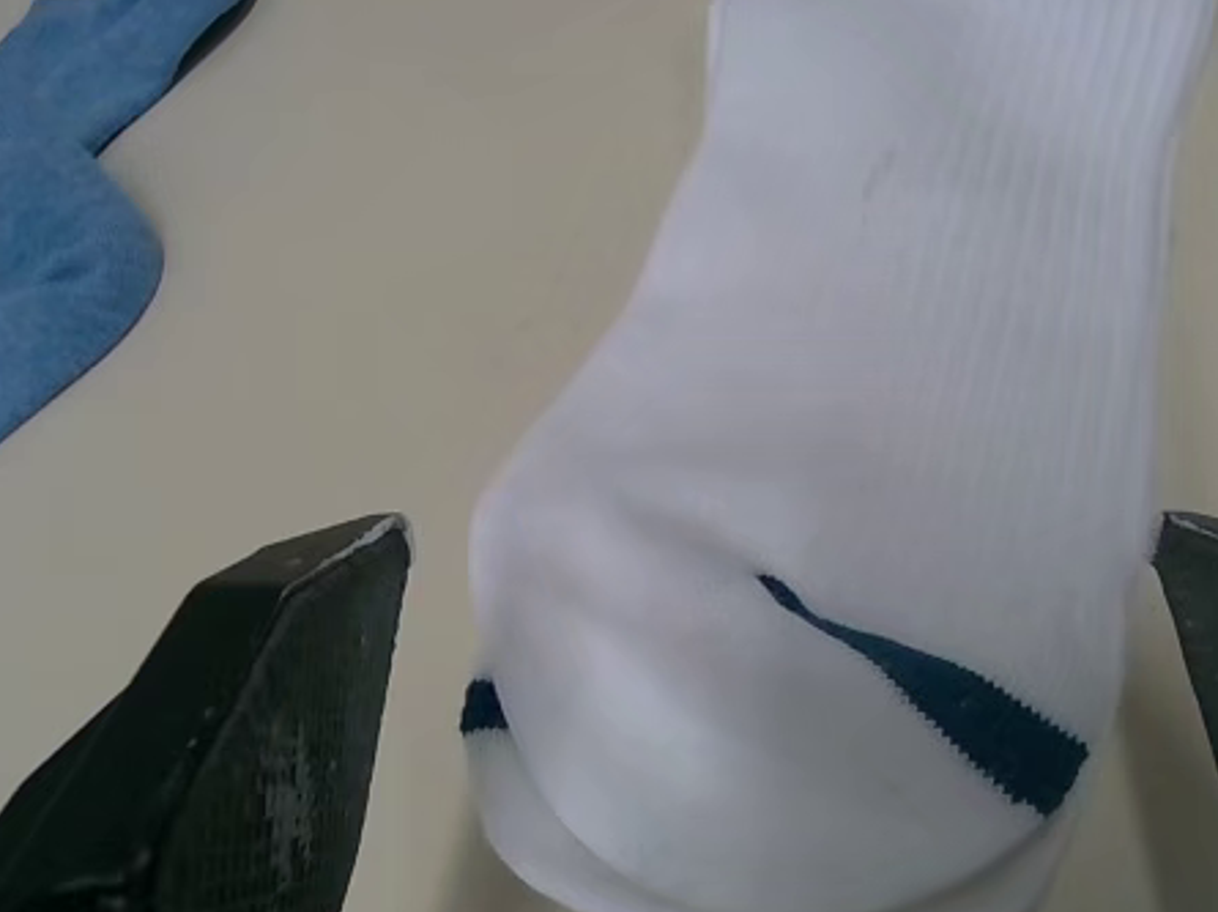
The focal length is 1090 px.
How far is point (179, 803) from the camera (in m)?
0.059
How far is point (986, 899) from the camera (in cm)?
10.2
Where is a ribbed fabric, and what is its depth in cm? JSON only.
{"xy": [866, 401], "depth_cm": 14.4}
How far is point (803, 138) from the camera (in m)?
0.184
